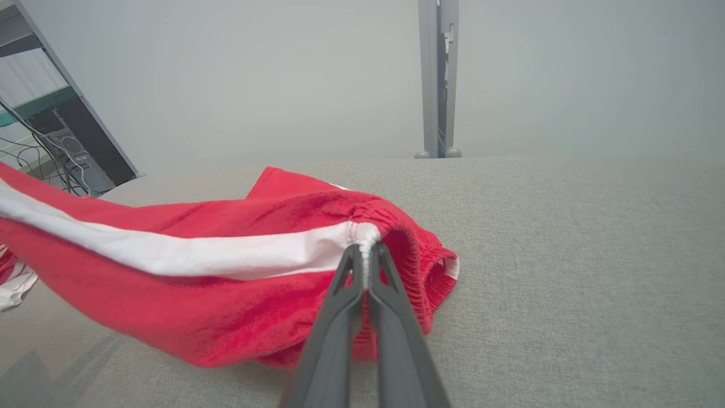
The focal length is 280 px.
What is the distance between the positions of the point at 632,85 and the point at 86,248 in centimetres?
81.7

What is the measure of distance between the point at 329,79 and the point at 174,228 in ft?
1.950

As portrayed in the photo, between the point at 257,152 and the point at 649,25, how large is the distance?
34.99 inches

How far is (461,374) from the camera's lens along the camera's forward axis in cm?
18.0

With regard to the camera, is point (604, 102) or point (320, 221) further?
point (604, 102)

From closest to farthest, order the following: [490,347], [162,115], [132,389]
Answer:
[490,347] → [132,389] → [162,115]

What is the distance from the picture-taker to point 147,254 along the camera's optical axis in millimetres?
131

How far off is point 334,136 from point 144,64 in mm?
513

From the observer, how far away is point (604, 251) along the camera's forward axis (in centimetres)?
23.4

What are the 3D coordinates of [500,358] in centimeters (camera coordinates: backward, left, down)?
(-18.2, -9.2, 8.7)

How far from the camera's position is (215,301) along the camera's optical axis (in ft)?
0.410

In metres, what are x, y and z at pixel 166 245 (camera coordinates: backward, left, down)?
(-0.133, 0.094, 0.009)

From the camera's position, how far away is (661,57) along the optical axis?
1.553 ft

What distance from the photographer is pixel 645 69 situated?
492 mm

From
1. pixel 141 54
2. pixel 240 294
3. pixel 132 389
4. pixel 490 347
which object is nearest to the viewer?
pixel 240 294

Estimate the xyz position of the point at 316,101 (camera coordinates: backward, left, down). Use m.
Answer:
(-0.672, 0.108, -0.304)

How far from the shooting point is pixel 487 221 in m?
0.282

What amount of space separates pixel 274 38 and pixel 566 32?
576 mm

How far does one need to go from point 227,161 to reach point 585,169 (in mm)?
858

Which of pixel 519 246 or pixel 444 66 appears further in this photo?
pixel 444 66

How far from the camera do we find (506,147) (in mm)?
660

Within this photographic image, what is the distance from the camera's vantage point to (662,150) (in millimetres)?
572

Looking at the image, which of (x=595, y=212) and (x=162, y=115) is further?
(x=162, y=115)
